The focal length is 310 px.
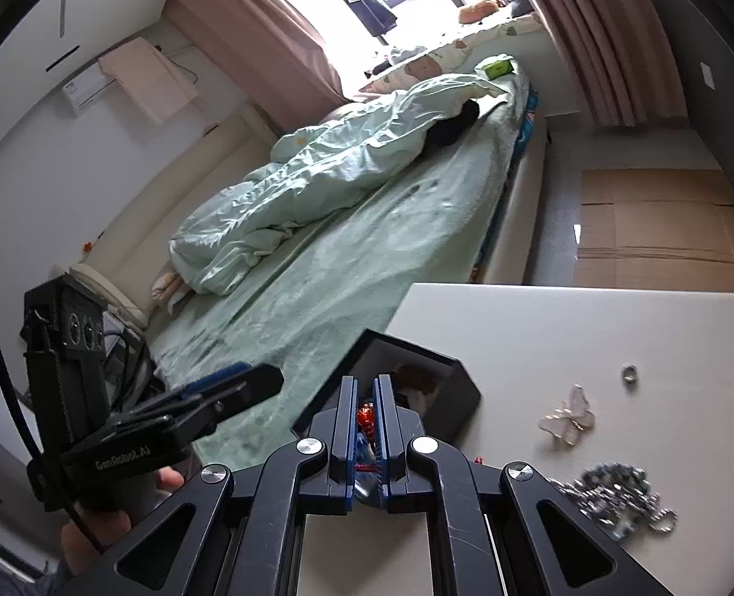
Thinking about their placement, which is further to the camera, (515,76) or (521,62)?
(521,62)

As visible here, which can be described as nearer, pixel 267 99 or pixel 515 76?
pixel 515 76

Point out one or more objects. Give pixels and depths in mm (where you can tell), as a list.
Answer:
- small ring [629,374]
- box [463,408]: 211 mm
- red bead [366,414]

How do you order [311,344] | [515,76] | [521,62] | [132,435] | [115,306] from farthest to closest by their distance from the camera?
[115,306], [521,62], [515,76], [311,344], [132,435]

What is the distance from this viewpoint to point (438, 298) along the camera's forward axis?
333 mm

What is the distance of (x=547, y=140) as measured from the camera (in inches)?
47.12

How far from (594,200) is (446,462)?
115.1 cm

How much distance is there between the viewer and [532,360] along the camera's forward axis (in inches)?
8.67

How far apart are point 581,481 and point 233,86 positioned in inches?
116.97

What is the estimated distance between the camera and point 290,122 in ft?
6.59

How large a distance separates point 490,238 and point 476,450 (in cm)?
49.6

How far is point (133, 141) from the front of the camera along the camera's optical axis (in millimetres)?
1581

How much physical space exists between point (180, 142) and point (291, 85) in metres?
0.95

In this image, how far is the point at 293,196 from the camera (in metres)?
0.79

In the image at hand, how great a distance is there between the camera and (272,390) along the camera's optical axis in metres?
0.15

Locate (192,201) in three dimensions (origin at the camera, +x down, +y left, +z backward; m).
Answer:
(-0.698, 1.234, -1.885)

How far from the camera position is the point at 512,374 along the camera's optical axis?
22.3 centimetres

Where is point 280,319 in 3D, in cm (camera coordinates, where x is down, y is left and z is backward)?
(3.6, 14.8, -51.8)
